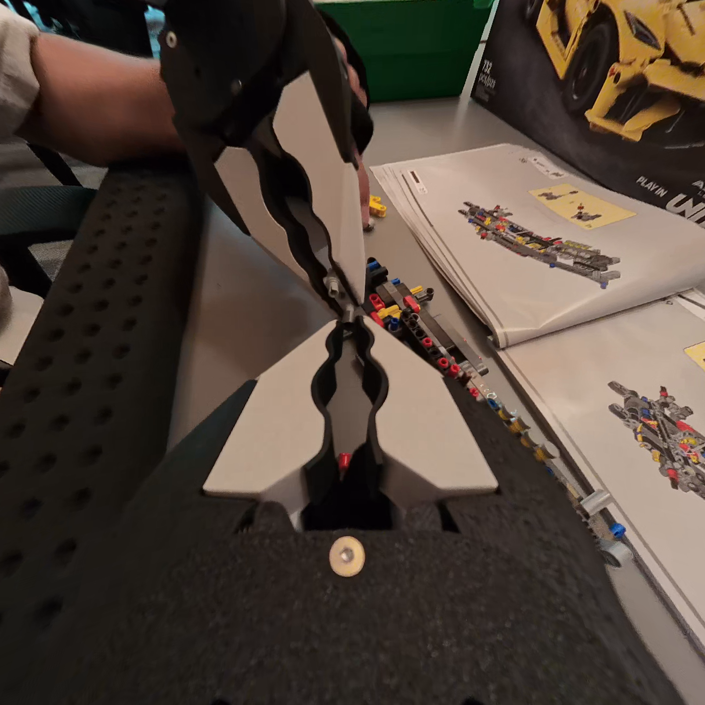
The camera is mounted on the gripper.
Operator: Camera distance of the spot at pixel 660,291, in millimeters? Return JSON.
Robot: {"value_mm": 225}
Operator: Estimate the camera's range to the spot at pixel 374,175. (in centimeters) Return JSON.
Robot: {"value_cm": 33.8}
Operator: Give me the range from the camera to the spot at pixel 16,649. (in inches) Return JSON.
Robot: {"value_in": 4.6}
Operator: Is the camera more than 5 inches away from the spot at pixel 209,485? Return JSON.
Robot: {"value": false}
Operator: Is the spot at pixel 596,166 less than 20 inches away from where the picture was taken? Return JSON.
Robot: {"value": true}
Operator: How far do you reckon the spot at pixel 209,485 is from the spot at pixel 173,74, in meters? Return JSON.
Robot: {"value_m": 0.193}
